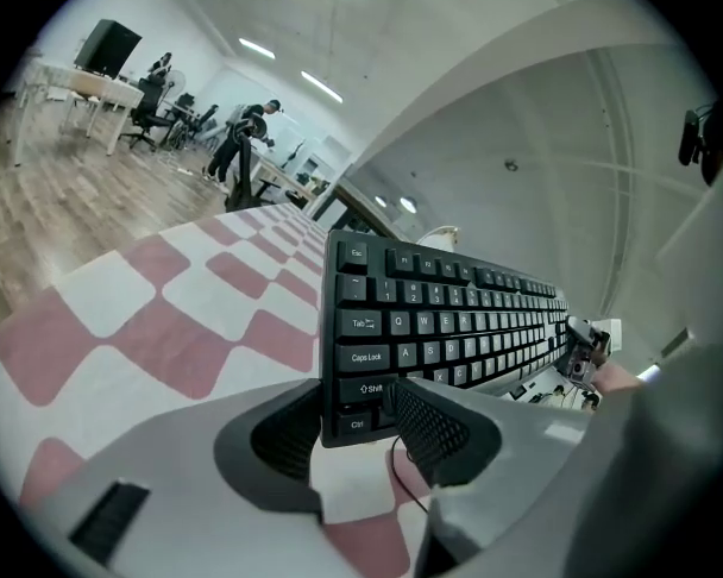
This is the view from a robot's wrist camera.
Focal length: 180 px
| sensor-to-point at <251, 296> distance (centimeters) | 21.4 |
| camera-to-point at <272, 131> distance (centimeters) | 371.6 |
| the point at <325, 395> or the point at <240, 303> nearer camera | point at <325, 395> |
| the point at <356, 438> depth value (centimeters) | 8.8 |
